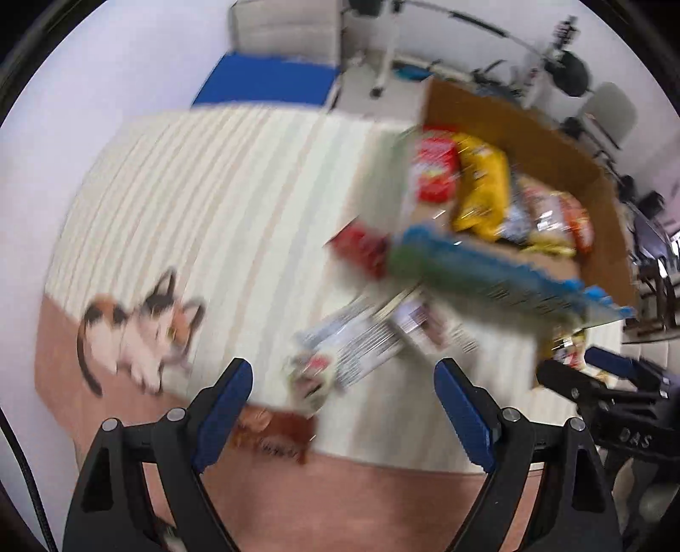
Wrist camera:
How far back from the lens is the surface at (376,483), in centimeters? roughly 23.9 cm
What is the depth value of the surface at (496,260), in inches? roughly 7.0 in
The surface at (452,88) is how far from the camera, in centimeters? roughly 23.7 cm
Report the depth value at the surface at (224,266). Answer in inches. roughly 11.6 in
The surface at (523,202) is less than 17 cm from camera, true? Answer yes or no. no
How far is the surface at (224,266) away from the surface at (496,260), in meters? roughly 0.288 m
